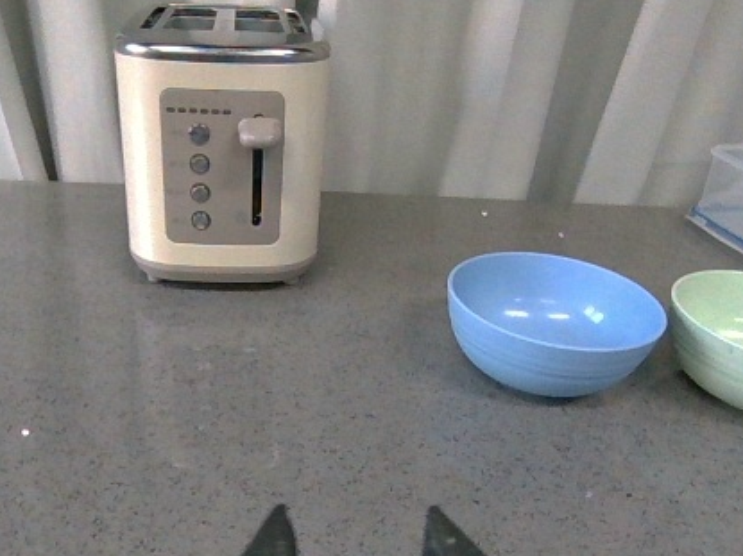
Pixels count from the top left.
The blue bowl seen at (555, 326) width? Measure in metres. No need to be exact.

0.13

